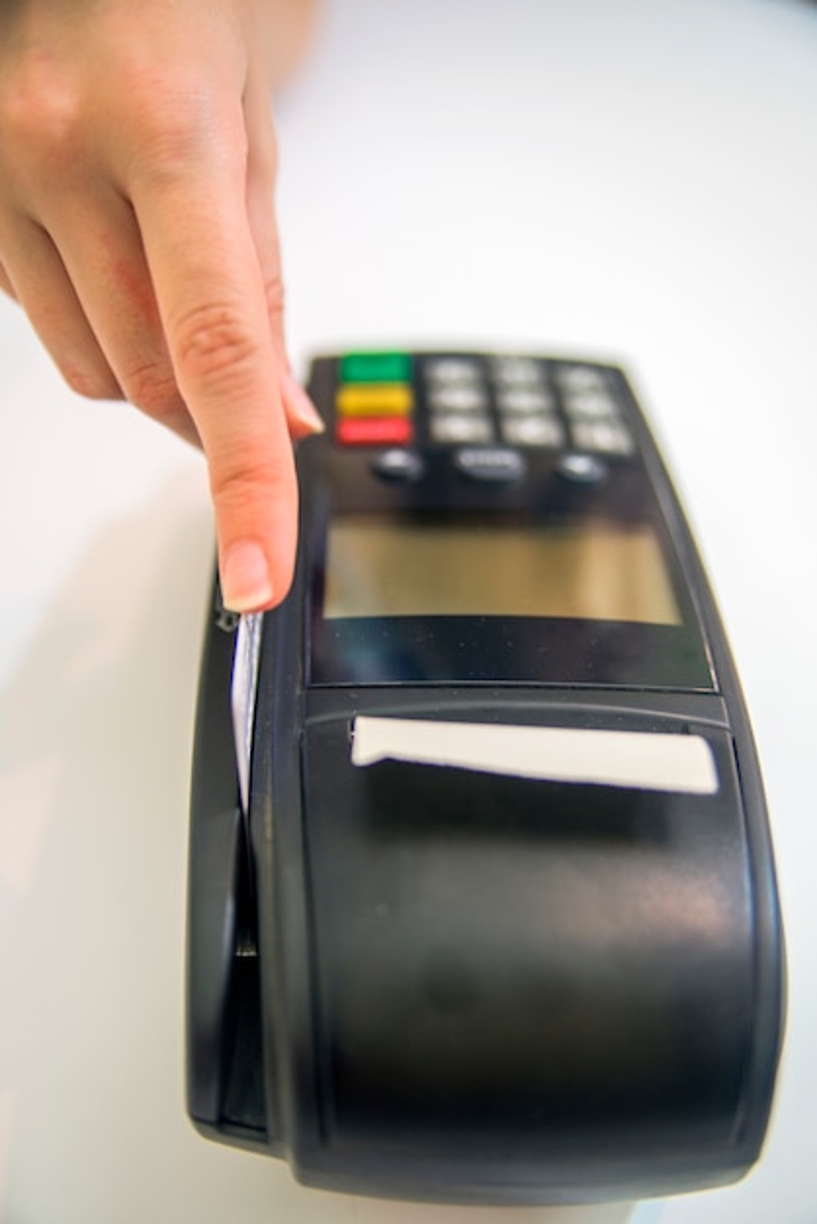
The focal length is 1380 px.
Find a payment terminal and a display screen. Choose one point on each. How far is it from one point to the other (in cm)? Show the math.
Payment terminal: at (481, 810), depth ≈ 21.3 cm
Display screen: at (497, 569), depth ≈ 25.3 cm
Difference in the image plane ≈ 3.9 cm
Depth difference = 25.3 - 21.3 = 4.0 cm
Straight-line distance = √(difference in the image plane² + depth difference²) = √(3.9² + 4.0²) = 5.6 cm
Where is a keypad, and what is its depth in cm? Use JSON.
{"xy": [479, 407], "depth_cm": 28.8}
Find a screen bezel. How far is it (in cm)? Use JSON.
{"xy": [505, 642], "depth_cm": 23.8}
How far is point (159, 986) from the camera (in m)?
0.23
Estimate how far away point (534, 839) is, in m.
0.21
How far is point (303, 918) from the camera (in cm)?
20.5
